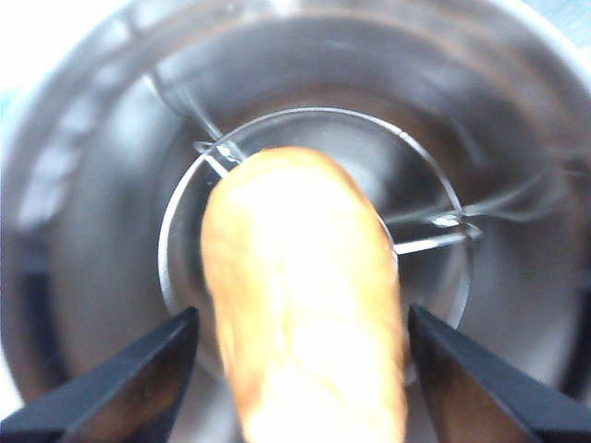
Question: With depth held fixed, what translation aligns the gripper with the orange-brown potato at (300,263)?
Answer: left by 0.2 cm / up by 2.5 cm

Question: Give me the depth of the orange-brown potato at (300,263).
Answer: about 10.3 cm

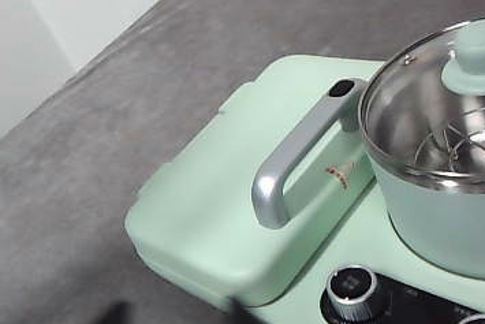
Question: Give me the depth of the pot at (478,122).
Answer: about 38.8 cm

